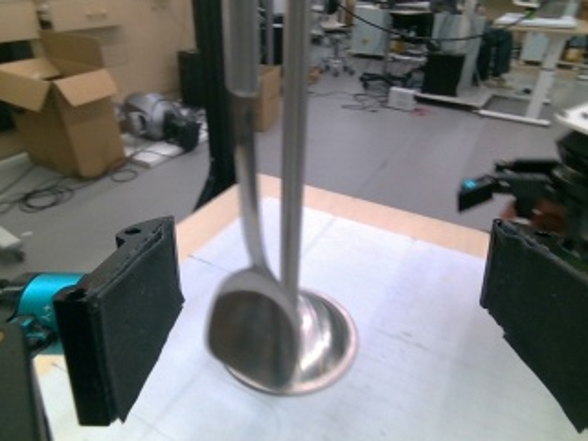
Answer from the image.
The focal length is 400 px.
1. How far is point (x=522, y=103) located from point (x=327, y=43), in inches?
Approximately 78.5 inches.
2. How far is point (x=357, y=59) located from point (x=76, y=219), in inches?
Approximately 143.5 inches.
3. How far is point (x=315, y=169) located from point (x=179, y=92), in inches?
Approximately 64.5 inches.
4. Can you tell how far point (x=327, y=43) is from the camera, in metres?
Estimated at 4.189 metres.
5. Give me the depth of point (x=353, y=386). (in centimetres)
The depth is 37.6 centimetres.
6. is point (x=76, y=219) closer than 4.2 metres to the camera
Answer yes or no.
Yes
